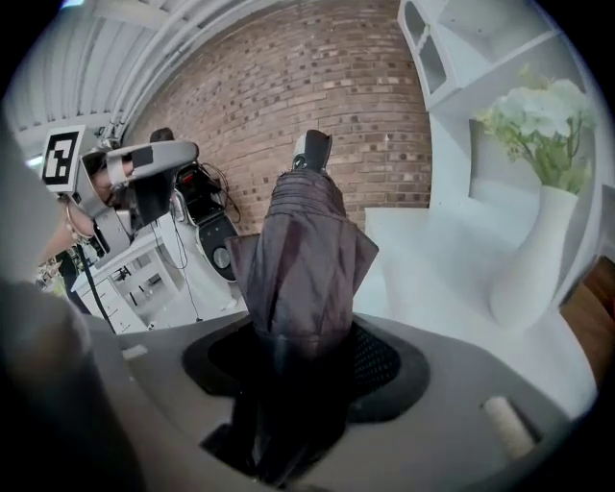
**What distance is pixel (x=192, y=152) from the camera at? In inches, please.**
4.8

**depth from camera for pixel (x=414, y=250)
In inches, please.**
12.7

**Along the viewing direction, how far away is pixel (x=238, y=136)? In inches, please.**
33.1

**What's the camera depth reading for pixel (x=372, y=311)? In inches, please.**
12.5

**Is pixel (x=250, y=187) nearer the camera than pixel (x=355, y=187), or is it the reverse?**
pixel (x=355, y=187)

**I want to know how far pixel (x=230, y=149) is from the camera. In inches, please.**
35.5

